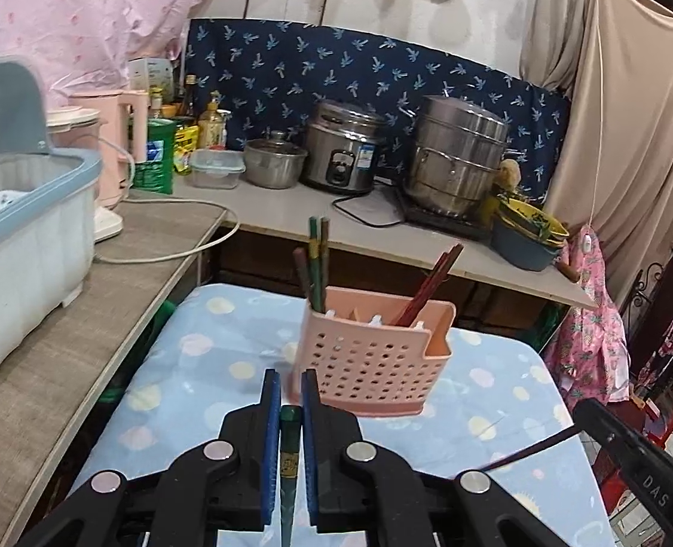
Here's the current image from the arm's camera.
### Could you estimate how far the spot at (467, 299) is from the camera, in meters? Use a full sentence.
The camera is separated from the spot at (467, 299) by 1.025 m.

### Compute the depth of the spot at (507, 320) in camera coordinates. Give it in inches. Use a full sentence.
The spot at (507, 320) has a depth from the camera of 41.6 in.

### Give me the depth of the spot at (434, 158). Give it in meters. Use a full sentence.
In camera coordinates, the spot at (434, 158) has a depth of 0.951 m.

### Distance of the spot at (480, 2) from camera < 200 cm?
Yes

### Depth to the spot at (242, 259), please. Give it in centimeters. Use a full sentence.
The camera sees the spot at (242, 259) at a depth of 95.4 cm.

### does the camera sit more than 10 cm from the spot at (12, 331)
Yes

